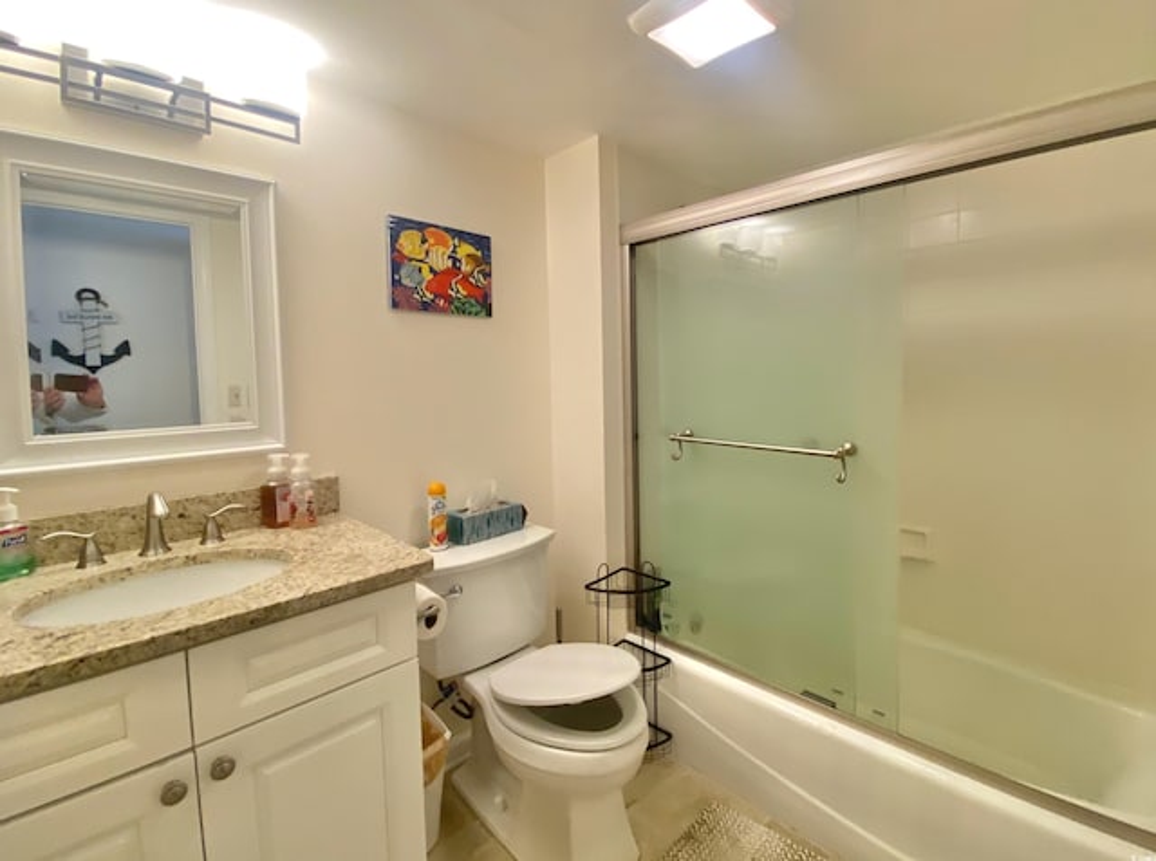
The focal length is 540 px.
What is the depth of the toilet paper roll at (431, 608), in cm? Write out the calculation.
Edges: (423, 583), (425, 640)
Physical size ≈ 12.8 cm
Size in pixels = √((425 - 423)² + (640 - 583)²) = 57 px
Distance from the camera = focal length × physical size / size in pixels = 540 × 12.8 / 57 = 121.3 cm
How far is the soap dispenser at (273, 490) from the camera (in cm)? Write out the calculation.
Edges: (275, 453), (275, 528)
Physical size ≈ 17.9 cm
Size in pixels = 528 - 453 = 75 px
Distance from the camera = focal length × physical size / size in pixels = 540 × 17.9 / 75 = 128.9 cm
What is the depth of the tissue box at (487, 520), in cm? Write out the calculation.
Edges: (446, 530), (527, 514)
Physical size ≈ 24.8 cm
Size in pixels = √((527 - 446)² + (530 - 514)²) = 83 px
Distance from the camera = focal length × physical size / size in pixels = 540 × 24.8 / 83 = 161.3 cm
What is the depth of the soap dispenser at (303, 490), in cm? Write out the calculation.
Edges: (302, 452), (303, 527)
Physical size ≈ 18.0 cm
Size in pixels = √((303 - 302)² + (527 - 452)²) = 75 px
Distance from the camera = focal length × physical size / size in pixels = 540 × 18.0 / 75 = 129.6 cm
